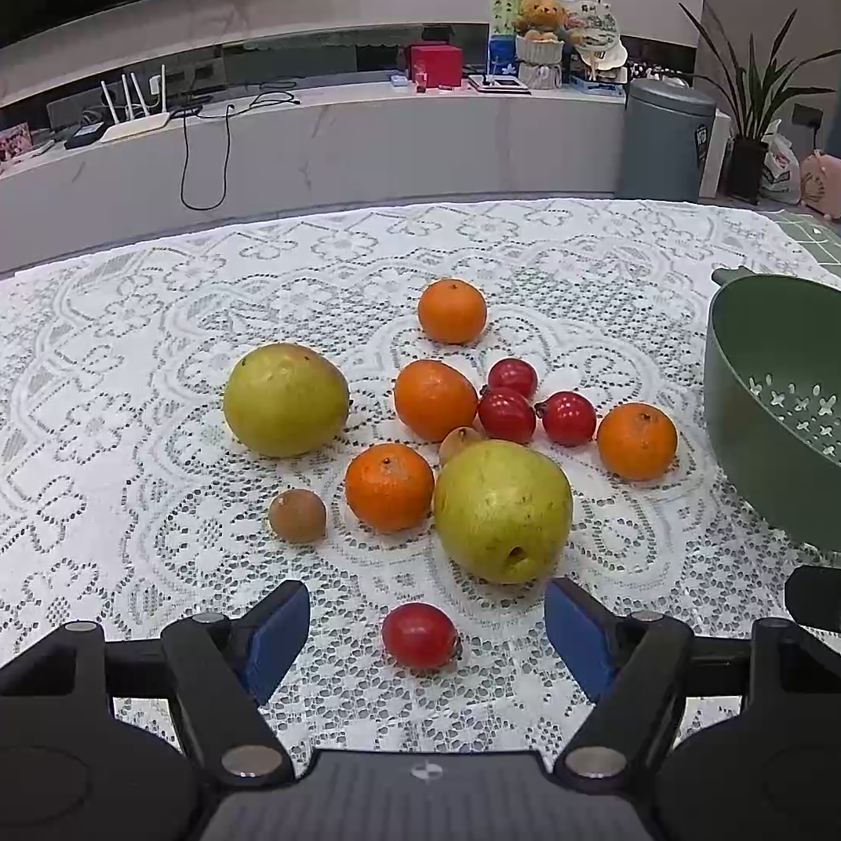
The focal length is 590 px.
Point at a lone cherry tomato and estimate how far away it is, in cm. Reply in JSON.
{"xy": [419, 634], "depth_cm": 22.9}
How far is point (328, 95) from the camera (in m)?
1.379
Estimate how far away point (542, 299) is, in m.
0.439
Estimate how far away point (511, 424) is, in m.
0.317
